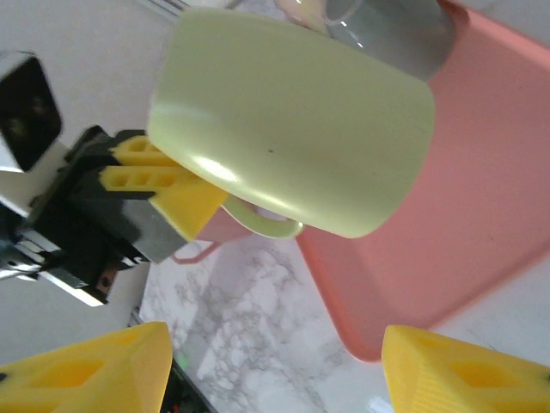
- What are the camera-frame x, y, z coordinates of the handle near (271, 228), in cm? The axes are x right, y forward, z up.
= (-0.2, 20.7, -1.2)
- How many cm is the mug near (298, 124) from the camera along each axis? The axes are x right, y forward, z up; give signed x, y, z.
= (0.8, 12.1, 3.0)
